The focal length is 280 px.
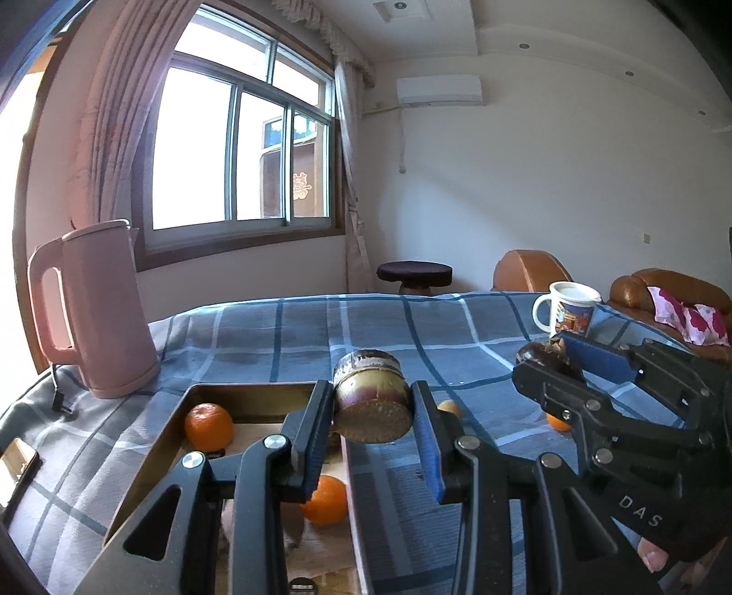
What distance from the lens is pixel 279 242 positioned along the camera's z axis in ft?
5.485

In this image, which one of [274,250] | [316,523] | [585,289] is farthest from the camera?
[274,250]

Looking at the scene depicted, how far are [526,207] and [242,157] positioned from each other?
2.266m

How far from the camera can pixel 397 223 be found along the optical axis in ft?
8.482

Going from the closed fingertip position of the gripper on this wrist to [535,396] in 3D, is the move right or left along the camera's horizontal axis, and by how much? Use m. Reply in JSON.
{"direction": "right", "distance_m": 0.081}

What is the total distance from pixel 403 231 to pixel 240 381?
2.481 m

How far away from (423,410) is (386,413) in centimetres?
1.5

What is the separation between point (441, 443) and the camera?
0.078 metres

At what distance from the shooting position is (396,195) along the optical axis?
249.8 centimetres

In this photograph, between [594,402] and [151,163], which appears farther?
[151,163]

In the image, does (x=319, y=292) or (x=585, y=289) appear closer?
(x=585, y=289)

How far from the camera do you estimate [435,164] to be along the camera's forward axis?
2271mm

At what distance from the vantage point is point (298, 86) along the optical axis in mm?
1670

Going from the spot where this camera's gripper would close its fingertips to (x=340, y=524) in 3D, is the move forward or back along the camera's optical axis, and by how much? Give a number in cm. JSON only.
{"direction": "forward", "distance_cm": 2.0}

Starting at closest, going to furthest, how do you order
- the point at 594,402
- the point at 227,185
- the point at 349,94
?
1. the point at 594,402
2. the point at 227,185
3. the point at 349,94

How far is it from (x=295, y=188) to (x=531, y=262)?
168.2cm

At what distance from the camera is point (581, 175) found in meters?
1.754

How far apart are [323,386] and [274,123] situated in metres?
2.035

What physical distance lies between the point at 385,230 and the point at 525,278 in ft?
5.447

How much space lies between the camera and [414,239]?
257.6 centimetres

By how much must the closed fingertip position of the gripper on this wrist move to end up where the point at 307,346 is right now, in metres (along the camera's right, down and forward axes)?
(-0.087, 0.010, 0.265)

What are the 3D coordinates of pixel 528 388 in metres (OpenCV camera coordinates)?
(0.079, 0.036, 0.119)

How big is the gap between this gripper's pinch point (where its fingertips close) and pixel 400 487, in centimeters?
11.1

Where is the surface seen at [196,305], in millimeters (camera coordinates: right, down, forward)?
(-802, -49, 1139)

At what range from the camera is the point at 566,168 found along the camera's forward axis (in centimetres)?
179.7

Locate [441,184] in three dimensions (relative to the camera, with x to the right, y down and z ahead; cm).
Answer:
(66.4, -119.3, 231.3)

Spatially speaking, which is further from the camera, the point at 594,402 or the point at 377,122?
the point at 377,122
